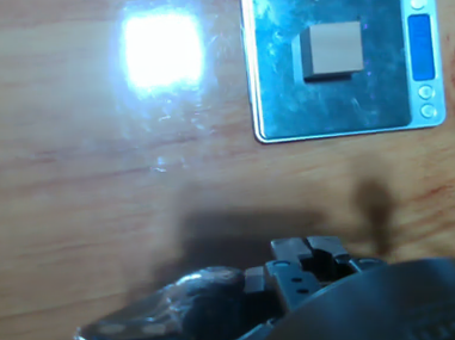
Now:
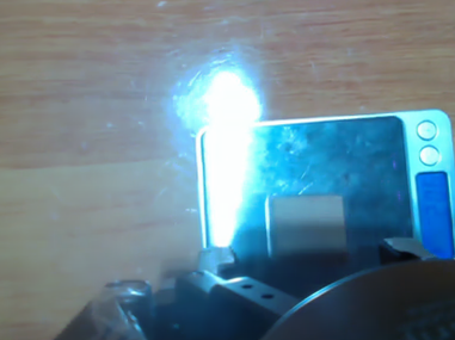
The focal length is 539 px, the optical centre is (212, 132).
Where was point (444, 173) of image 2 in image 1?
[428, 15]
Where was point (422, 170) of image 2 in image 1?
[412, 13]
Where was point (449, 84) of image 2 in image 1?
out of view
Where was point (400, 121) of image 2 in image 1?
out of view
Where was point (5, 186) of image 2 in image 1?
[91, 35]
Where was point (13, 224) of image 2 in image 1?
[99, 65]
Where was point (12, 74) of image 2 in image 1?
out of view
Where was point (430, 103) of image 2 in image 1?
out of view
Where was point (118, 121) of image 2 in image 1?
out of view
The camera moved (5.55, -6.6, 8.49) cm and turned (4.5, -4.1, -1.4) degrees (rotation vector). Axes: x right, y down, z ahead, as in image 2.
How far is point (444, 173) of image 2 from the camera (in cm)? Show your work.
Same point in image 1: (428, 15)
Lens distortion: small
Without the rotation = (428, 15) rotated by (-4.5, 4.1, 1.4) degrees = (473, 62)
Parallax in y = 62 - 173 = -111 px
Pixels from centre = 62 - 132 = -70 px
Depth = (focal length * move down - pixels from centre * move ahead) / parallax = (539 * (-6.6) - (-70) * 8.49) / (-111) = (-3557.4 - (-594.3)) / (-111) = -2963.1 / (-111) = 26.7 cm
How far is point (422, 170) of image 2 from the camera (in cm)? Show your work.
Same point in image 1: (412, 13)
Lens distortion: small
Without the rotation = (412, 13) rotated by (-4.5, 4.1, 1.4) degrees = (456, 59)
Parallax in y = 59 - 170 = -111 px
Pixels from centre = 59 - 132 = -73 px
Depth = (focal length * move down - pixels from centre * move ahead) / parallax = (539 * (-6.6) - (-73) * 8.49) / (-111) = (-3557.4 - (-619.77)) / (-111) = -2937.63 / (-111) = 26.5 cm
